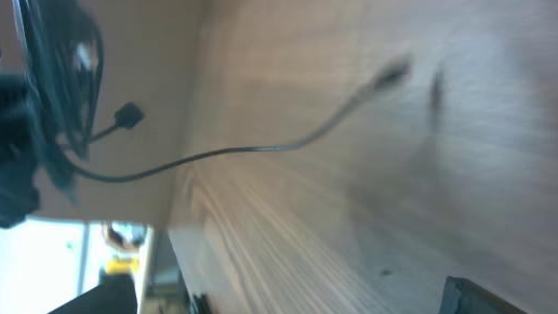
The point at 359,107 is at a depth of 26.7 cm.
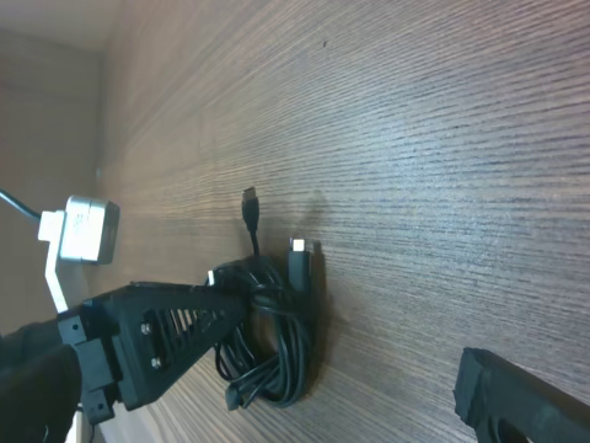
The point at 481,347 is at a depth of 14.9 cm.
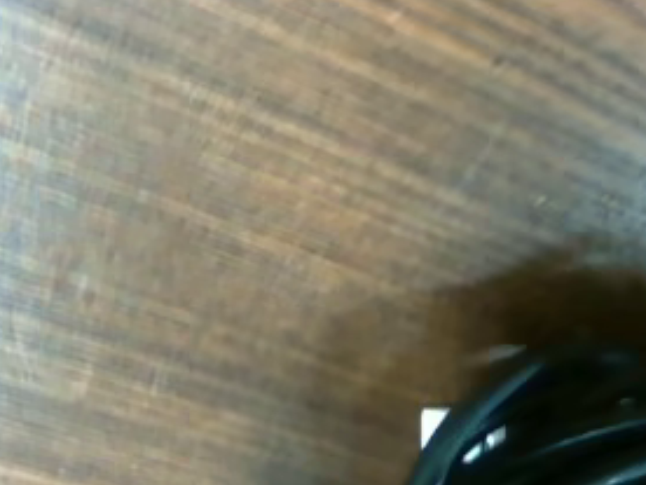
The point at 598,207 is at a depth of 10.8 cm.
